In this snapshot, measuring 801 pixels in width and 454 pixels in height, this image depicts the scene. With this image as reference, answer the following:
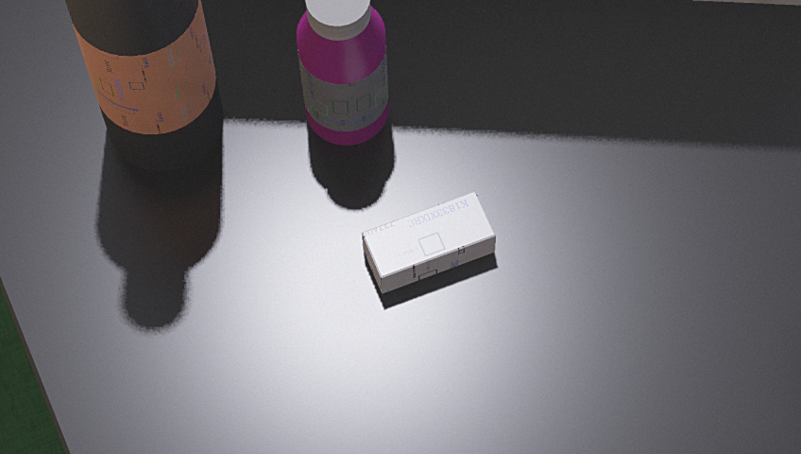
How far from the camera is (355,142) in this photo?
3.225ft

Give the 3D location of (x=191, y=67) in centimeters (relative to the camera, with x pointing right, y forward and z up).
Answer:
(-9.9, 90.8, 7.5)

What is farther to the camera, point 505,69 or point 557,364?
point 505,69

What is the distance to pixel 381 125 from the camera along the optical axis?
0.98 m

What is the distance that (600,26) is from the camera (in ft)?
3.32

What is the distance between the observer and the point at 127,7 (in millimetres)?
847

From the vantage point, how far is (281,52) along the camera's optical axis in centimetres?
100.9

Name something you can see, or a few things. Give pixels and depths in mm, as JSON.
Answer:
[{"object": "box", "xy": [429, 242], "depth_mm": 938}]

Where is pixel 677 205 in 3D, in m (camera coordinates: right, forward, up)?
(0.139, 0.967, 0.011)

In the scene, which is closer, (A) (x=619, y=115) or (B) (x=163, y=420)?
(B) (x=163, y=420)

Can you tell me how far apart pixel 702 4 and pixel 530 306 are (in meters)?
0.20

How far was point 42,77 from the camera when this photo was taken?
3.297 feet

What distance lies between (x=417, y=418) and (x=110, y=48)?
8.92 inches

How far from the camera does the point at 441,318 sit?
3.093 ft

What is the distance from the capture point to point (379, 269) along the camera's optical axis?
932 millimetres

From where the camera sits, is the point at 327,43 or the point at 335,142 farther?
the point at 335,142

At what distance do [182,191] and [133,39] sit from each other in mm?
130
